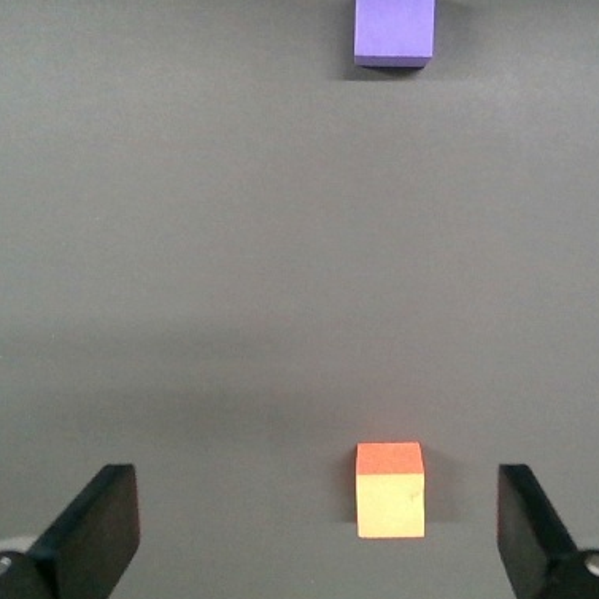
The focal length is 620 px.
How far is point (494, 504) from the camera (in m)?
0.610
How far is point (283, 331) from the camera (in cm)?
58.7
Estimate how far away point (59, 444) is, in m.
0.616
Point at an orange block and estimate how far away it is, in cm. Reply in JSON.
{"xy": [390, 466], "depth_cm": 56.3}
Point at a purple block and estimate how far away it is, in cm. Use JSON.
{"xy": [393, 3], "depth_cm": 47.8}
